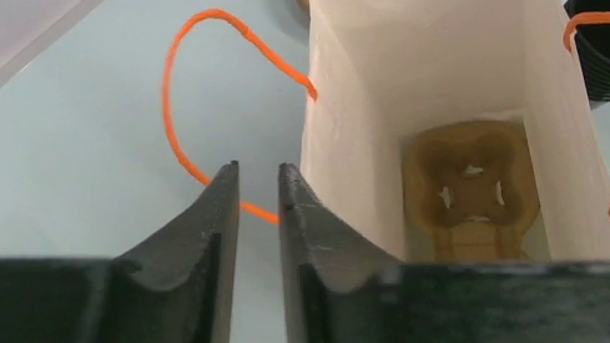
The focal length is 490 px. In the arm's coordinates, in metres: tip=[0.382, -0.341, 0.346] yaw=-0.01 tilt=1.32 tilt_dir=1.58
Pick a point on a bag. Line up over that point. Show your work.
Bag: at (448, 31)
Where the gripper would land: (285, 287)
Gap right in the picture ≈ 0.112 m
Gap up in the picture ≈ 0.131 m
Picture right, in the arm's axes = (cos(yaw), sin(yaw)) = (cos(-0.01), sin(-0.01)) = (1.000, -0.010)
Picture up, in the arm's axes = (-sin(yaw), cos(yaw)) = (0.010, 1.000)
Move = gap right · picture right + gap up · picture up = 0.112 · (1.000, -0.010) + 0.131 · (0.010, 1.000) = (0.113, 0.130) m
Goal = tip + move = (0.382, -0.341) + (0.113, 0.130) = (0.495, -0.211) m
Distance to move = √(0.113² + 0.130²) = 0.172 m
Lined up to begin with (within 0.02 m)? 0.172 ≥ 0.02, so no
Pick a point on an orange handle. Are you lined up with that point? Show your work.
Orange handle: at (165, 114)
Where the gripper would land: (285, 287)
Gap right in the picture ≈ -0.121 m
Gap up in the picture ≈ 0.173 m
Picture right, in the arm's axes = (cos(yaw), sin(yaw)) = (cos(-0.01), sin(-0.01)) = (1.000, -0.010)
Picture up, in the arm's axes = (-sin(yaw), cos(yaw)) = (0.010, 1.000)
Move = gap right · picture right + gap up · picture up = -0.121 · (1.000, -0.010) + 0.173 · (0.010, 1.000) = (-0.119, 0.174) m
Goal = tip + move = (0.382, -0.341) + (-0.119, 0.174) = (0.263, -0.167) m
Distance to move = √((-0.119)² + 0.174²) = 0.211 m
Lined up (within 0.02 m)? 0.211 ≥ 0.02, so no
